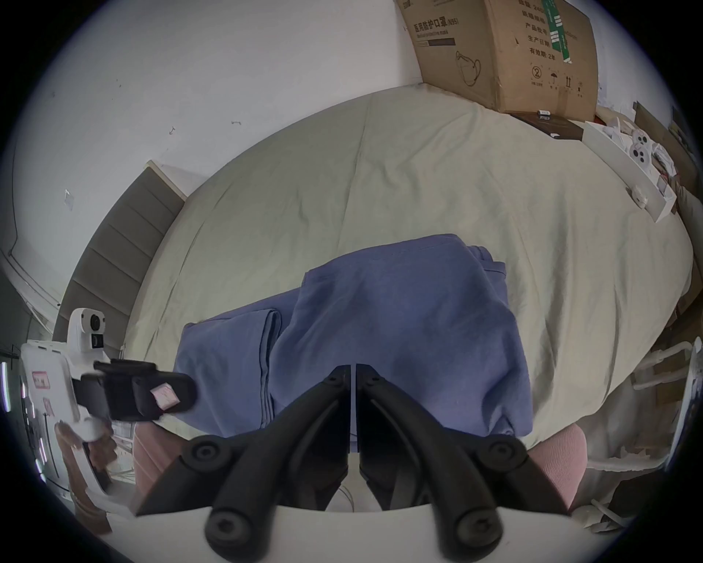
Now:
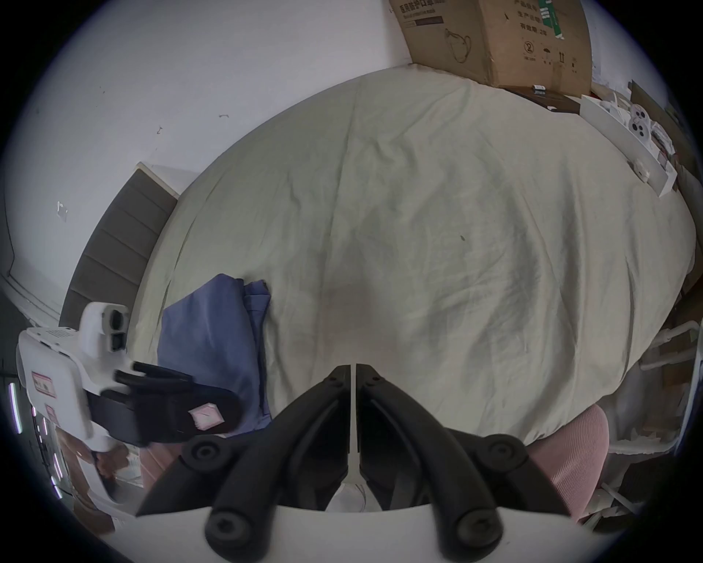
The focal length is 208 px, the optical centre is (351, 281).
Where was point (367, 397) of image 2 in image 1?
on the gripper
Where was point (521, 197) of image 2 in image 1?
[516, 229]
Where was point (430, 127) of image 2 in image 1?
[435, 153]
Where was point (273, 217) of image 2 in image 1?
[281, 232]
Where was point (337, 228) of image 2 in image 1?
[343, 250]
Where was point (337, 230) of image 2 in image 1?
[342, 252]
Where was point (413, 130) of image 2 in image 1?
[419, 156]
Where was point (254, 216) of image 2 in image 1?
[263, 229]
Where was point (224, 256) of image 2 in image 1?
[232, 265]
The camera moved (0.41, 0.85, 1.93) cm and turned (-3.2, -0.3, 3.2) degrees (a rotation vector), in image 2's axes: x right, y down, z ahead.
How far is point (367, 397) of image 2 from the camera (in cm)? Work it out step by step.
In image 1: it moves with the camera, so can't triangulate
Depth by eye ≈ 7.8 cm
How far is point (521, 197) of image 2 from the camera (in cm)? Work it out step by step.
In image 1: (516, 229)
Lens distortion: too large to triangulate
Depth by eye ≈ 16.3 cm
